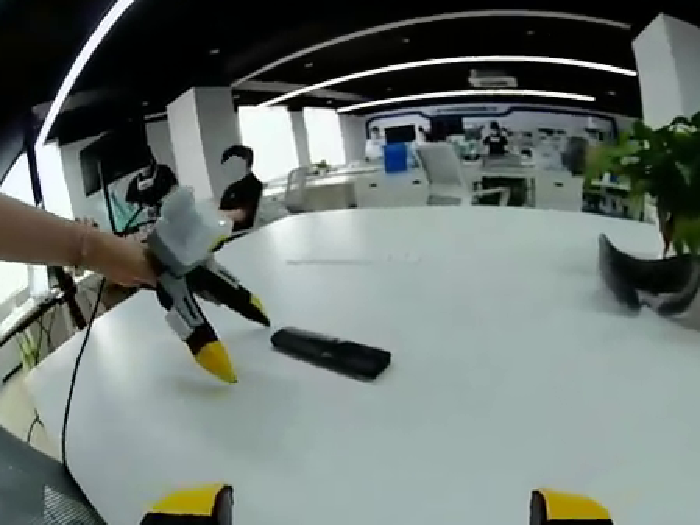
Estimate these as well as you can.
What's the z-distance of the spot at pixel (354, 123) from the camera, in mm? I'd estimate 5966 mm.
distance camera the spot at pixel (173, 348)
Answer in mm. The camera is 422 mm from the spot at pixel (173, 348).
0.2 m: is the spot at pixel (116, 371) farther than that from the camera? yes
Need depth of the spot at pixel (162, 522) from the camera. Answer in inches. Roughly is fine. Looks like 2 in.
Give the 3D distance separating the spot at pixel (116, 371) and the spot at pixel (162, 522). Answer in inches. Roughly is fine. Somewhere around 18 in.
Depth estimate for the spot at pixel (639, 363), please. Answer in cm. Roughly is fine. Around 22 cm.
